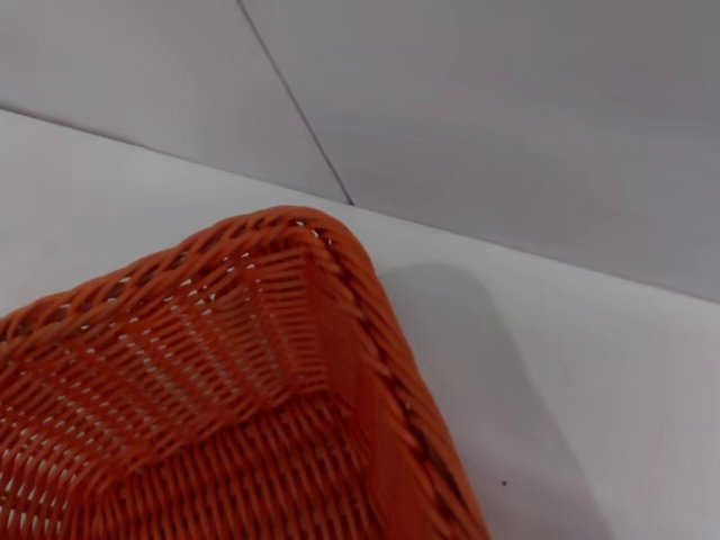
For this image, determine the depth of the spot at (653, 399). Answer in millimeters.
289
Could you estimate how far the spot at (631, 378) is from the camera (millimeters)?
297
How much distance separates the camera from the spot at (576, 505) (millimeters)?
276
